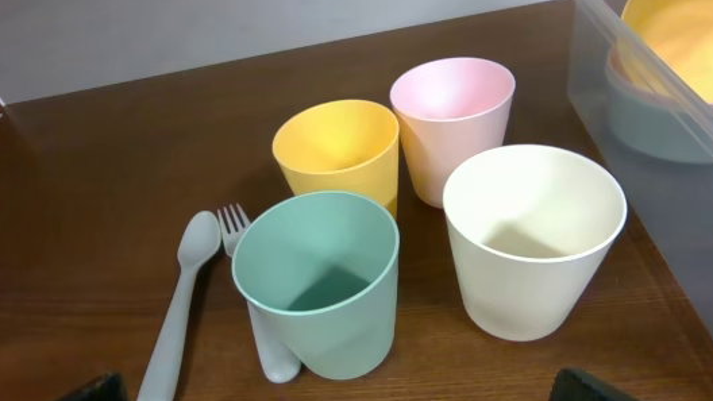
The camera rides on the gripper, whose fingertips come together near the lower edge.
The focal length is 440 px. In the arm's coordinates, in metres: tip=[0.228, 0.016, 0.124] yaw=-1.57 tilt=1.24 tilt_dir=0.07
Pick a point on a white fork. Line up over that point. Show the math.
White fork: pixel (280, 361)
Spot straight below the gripper: below the image
Offset right in the image ≈ -0.062 m
Offset up in the image ≈ 0.084 m
Image right, in the arm's axes = (cos(yaw), sin(yaw)) = (cos(-1.57), sin(-1.57)) = (0.001, -1.000)
Image up, in the arm's axes = (-sin(yaw), cos(yaw)) = (1.000, 0.001)
Move = offset right × image right + offset up × image up = -0.062 × (0.001, -1.000) + 0.084 × (1.000, 0.001) = (0.084, 0.062) m
New position = tip + move = (0.228, 0.016) + (0.084, 0.062) = (0.312, 0.078) m
Length of the move = √(0.084² + 0.062²) = 0.104 m
Lined up to begin with (within 0.02 m)? 0.104 ≥ 0.02, so no
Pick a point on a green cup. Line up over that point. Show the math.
Green cup: pixel (315, 257)
Spot straight below the gripper: below the image
Offset right in the image ≈ -0.035 m
Offset up in the image ≈ 0.126 m
Image right, in the arm's axes = (cos(yaw), sin(yaw)) = (cos(-1.57), sin(-1.57)) = (0.001, -1.000)
Image up, in the arm's axes = (-sin(yaw), cos(yaw)) = (1.000, 0.001)
Move = offset right × image right + offset up × image up = -0.035 × (0.001, -1.000) + 0.126 × (1.000, 0.001) = (0.126, 0.035) m
New position = tip + move = (0.228, 0.016) + (0.126, 0.035) = (0.354, 0.051) m
Length of the move = √(0.126² + 0.035²) = 0.131 m
Lined up to begin with (within 0.02 m)? 0.131 ≥ 0.02, so no
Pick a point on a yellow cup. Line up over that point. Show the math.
Yellow cup: pixel (336, 141)
Spot straight below the gripper: below the image
Offset right in the image ≈ -0.021 m
Offset up in the image ≈ 0.214 m
Image right, in the arm's axes = (cos(yaw), sin(yaw)) = (cos(-1.57), sin(-1.57)) = (0.001, -1.000)
Image up, in the arm's axes = (-sin(yaw), cos(yaw)) = (1.000, 0.001)
Move = offset right × image right + offset up × image up = -0.021 × (0.001, -1.000) + 0.214 × (1.000, 0.001) = (0.214, 0.021) m
New position = tip + move = (0.228, 0.016) + (0.214, 0.021) = (0.442, 0.037) m
Length of the move = √(0.214² + 0.021²) = 0.215 m
Lined up to begin with (within 0.02 m)? 0.215 ≥ 0.02, so no
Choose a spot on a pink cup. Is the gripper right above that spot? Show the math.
Pink cup: pixel (450, 95)
Spot straight below the gripper: below the image
Offset right in the image ≈ 0.061 m
Offset up in the image ≈ 0.248 m
Image right, in the arm's axes = (cos(yaw), sin(yaw)) = (cos(-1.57), sin(-1.57)) = (0.001, -1.000)
Image up, in the arm's axes = (-sin(yaw), cos(yaw)) = (1.000, 0.001)
Move = offset right × image right + offset up × image up = 0.061 × (0.001, -1.000) + 0.248 × (1.000, 0.001) = (0.248, -0.061) m
New position = tip + move = (0.228, 0.016) + (0.248, -0.061) = (0.476, -0.045) m
Length of the move = √(0.248² + (-0.061)²) = 0.255 m
Lined up (within 0.02 m)? 0.255 ≥ 0.02, so no
